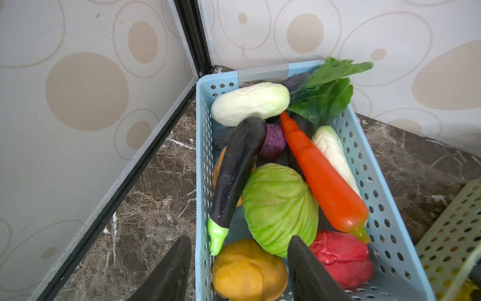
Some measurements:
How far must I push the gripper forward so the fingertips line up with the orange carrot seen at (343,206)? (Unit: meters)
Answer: Approximately 0.065 m
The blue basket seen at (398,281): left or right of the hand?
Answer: Right
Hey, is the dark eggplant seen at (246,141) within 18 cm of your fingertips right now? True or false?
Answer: True
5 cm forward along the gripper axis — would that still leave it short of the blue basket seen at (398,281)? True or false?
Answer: False
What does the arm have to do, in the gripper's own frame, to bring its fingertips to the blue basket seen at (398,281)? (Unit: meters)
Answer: Right: 0.162 m, down: 0.097 m, forward: 0.032 m
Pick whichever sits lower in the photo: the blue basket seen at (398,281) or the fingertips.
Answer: The blue basket seen at (398,281)
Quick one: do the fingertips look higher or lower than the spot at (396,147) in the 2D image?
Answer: Lower
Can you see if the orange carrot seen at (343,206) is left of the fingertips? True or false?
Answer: False
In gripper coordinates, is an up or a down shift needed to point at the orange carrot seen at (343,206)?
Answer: Down
